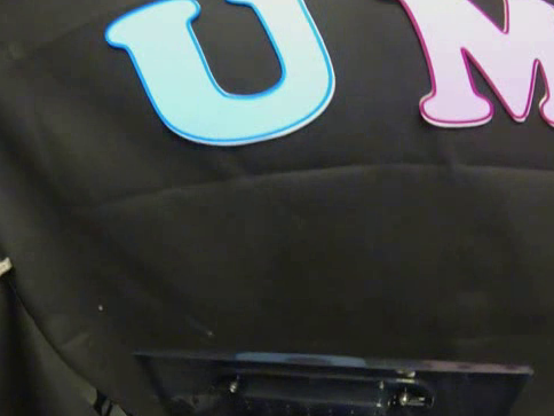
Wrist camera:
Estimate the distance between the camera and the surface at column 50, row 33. Approximately 20.8 inches.
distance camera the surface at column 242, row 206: It's about 24.2 inches away.
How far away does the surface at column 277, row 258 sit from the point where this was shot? It's about 25.1 inches away.
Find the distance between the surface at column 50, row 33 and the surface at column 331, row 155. Approximately 22.3 inches.
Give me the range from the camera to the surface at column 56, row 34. It's about 20.8 inches away.
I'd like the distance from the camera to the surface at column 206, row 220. Somewhere near 25.0 inches.
